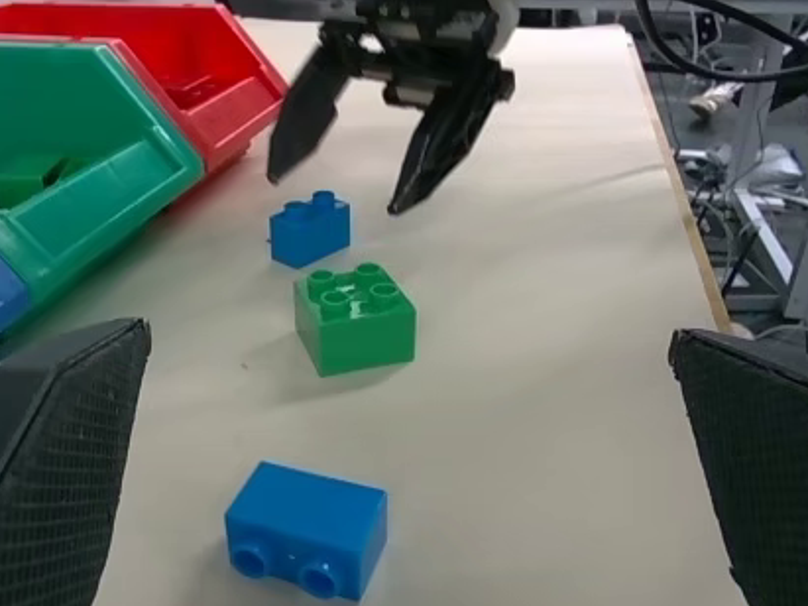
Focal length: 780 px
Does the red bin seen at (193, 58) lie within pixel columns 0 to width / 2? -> yes
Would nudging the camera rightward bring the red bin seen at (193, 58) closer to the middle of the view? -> no
